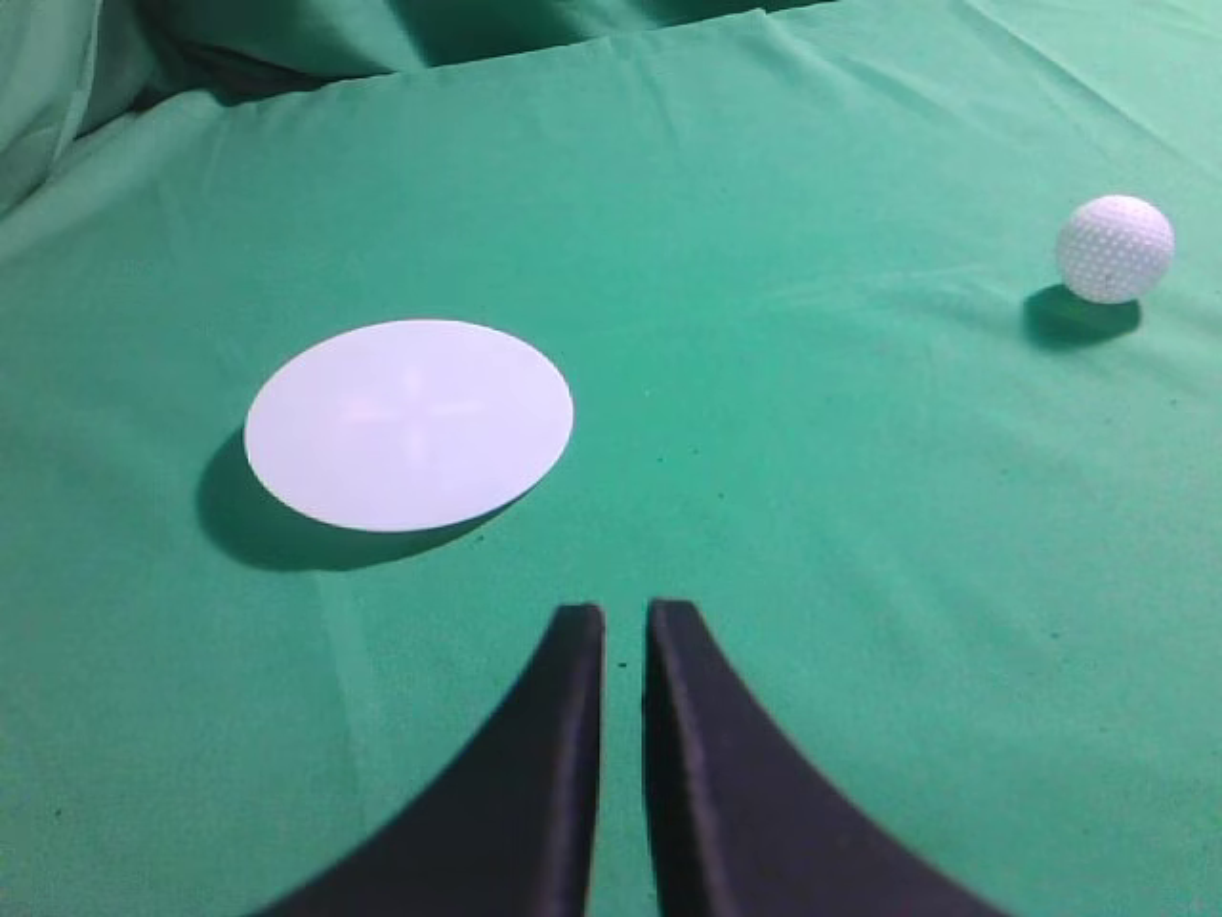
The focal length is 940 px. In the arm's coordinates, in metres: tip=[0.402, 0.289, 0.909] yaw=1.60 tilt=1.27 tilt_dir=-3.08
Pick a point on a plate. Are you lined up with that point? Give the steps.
Plate: at (411, 423)
Going straight down, the gripper lands: below the image
Error right in the image ≈ -0.089 m
Error up in the image ≈ 0.196 m
Image right, in the arm's axes = (cos(yaw), sin(yaw)) = (cos(1.60), sin(1.60)) = (-0.029, 1.000)
Image up, in the arm's axes = (-sin(yaw), cos(yaw)) = (-1.000, -0.029)
Move = error right * image right + error up * image up = -0.089 * (-0.029, 1.000) + 0.196 * (-1.000, -0.029) = (-0.193, -0.095) m
Target = tip + move = (0.402, 0.289) + (-0.193, -0.095) = (0.209, 0.194) m
Length of the move = sqrt((-0.193)^2 + (-0.095)^2) = 0.215 m
Lined up (within 0.02 m)? 0.215 >= 0.02, so no
